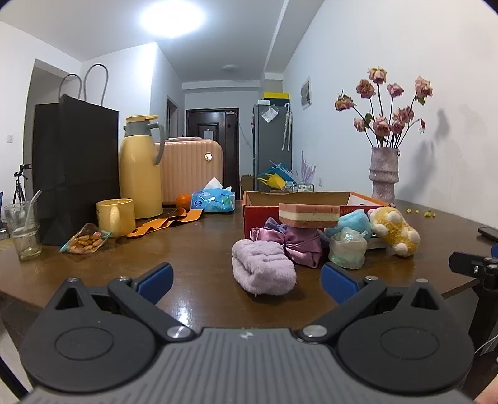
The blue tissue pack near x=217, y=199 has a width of 2.9 in.
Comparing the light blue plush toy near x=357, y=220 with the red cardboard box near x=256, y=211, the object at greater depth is the red cardboard box.
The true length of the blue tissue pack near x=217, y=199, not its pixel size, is 5.2 in.
